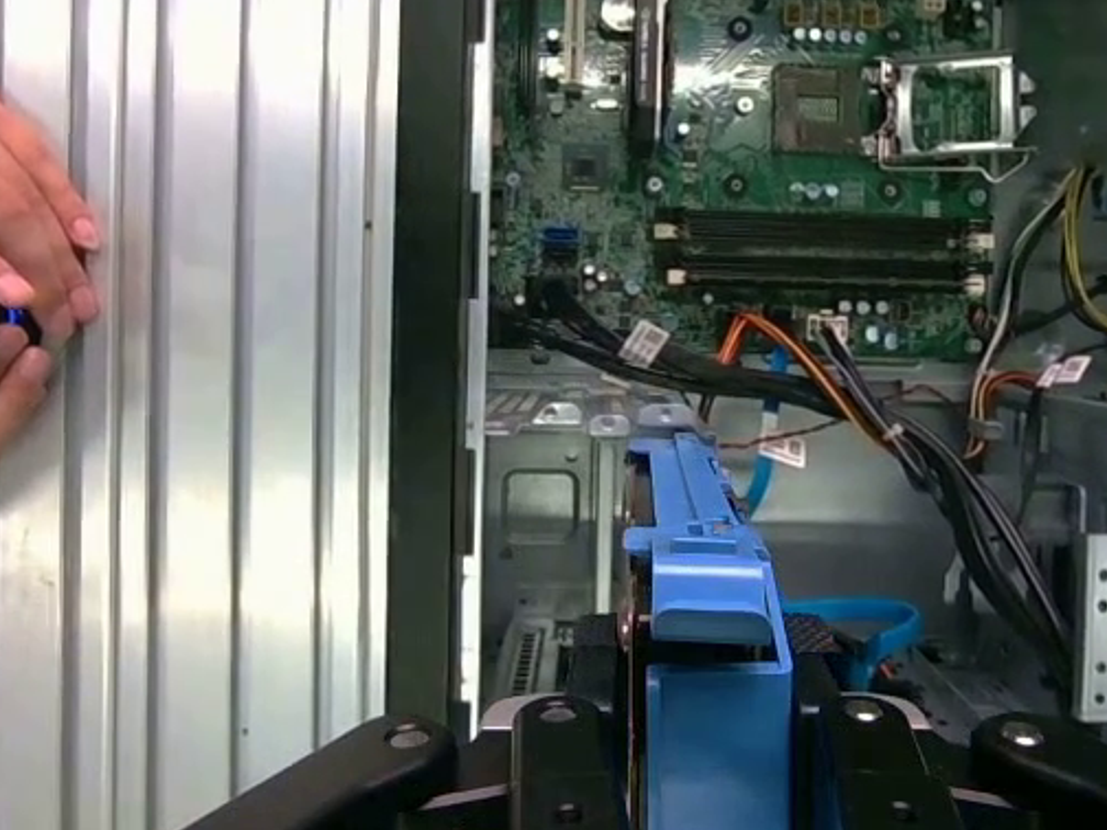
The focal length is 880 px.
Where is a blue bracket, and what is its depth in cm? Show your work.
Location: (719, 703)
Edge pixels: (652, 641), (783, 630)
Apparent size = sqrt((783 - 652)^2 + (641 - 630)^2) = 131 px
Physical size ≈ 2.0 cm
Depth = focal length * physical size / apparent size = 880 * 2.0 / 131 = 13.4 cm
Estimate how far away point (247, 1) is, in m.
0.421
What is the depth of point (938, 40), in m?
0.419
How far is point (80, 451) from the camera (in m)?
0.416
